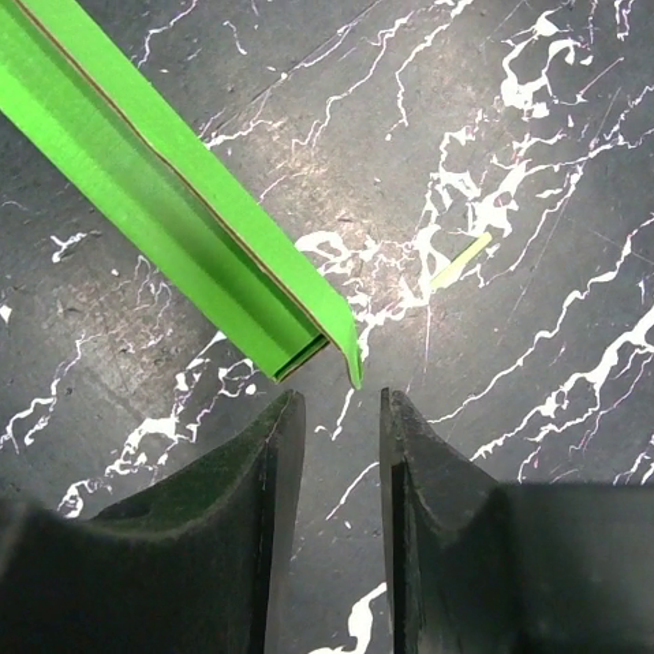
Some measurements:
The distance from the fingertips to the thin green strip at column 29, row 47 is 11 cm.
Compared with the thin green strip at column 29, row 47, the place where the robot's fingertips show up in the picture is lower.
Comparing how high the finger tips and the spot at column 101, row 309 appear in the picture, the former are lower.
